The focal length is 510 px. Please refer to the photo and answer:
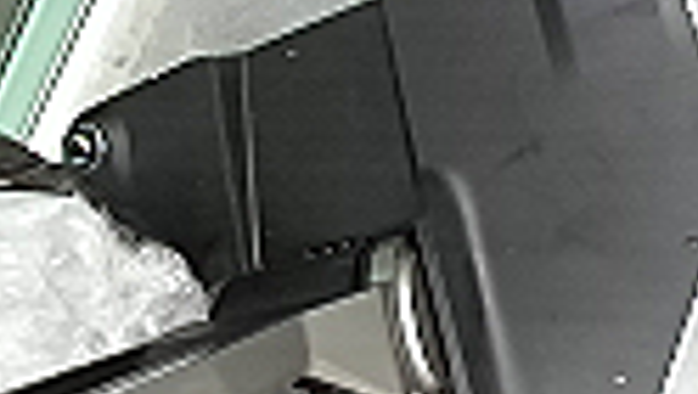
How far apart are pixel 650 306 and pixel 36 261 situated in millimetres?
370

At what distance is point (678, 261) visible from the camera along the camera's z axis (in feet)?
1.068

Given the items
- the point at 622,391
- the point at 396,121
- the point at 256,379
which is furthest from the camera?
the point at 396,121

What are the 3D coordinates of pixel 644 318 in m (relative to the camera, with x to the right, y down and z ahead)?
(0.201, 0.082, 0.328)

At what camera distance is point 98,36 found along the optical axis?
0.953 meters

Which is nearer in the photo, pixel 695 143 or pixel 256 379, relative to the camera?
pixel 256 379

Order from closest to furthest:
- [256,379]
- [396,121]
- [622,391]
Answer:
[256,379]
[622,391]
[396,121]

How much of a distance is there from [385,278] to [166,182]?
0.319 m

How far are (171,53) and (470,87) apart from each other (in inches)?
26.84

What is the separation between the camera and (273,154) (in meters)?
0.531

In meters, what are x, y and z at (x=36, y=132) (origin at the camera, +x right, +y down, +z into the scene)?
(-0.550, -0.115, 0.955)

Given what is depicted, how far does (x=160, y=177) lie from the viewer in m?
0.555

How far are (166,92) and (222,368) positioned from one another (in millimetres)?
432

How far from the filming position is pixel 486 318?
36.7 cm

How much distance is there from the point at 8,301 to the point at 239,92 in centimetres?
34.7

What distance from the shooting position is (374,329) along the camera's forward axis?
0.297 m

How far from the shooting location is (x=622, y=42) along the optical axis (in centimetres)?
36.2

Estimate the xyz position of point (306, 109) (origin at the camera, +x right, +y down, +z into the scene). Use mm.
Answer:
(-42, -88, 523)

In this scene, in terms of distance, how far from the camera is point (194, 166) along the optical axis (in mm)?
541

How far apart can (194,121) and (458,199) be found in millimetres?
301

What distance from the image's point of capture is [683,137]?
33.7 centimetres

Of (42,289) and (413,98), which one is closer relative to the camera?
(42,289)

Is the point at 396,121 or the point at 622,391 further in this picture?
the point at 396,121
